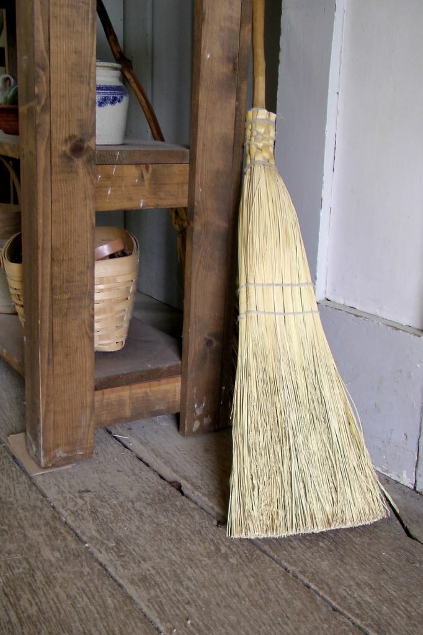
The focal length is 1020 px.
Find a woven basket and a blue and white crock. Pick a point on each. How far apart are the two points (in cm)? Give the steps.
Woven basket: pixel (114, 291), depth ≈ 167.7 cm
Blue and white crock: pixel (110, 104), depth ≈ 161.0 cm
Difference across the image ≈ 29.3 cm
Depth difference = 167.7 - 161.0 = 6.7 cm
Total distance = sqrt(difference across the image^2 + depth difference^2) = sqrt(29.3^2 + 6.7^2) = 30.1 cm
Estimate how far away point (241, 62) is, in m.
1.601
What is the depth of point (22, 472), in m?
1.611
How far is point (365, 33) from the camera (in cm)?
158.4
